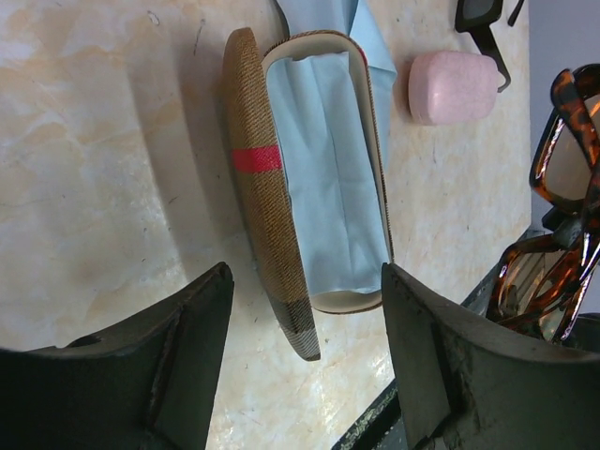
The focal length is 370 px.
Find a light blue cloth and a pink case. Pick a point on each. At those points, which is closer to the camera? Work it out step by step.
Light blue cloth: at (338, 224), depth ≈ 21.3 cm
Pink case: at (453, 84), depth ≈ 30.0 cm
Depths: 21.3 < 30.0
Answer: light blue cloth
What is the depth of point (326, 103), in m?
0.190
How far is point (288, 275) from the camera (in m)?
0.159
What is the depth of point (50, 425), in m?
0.050
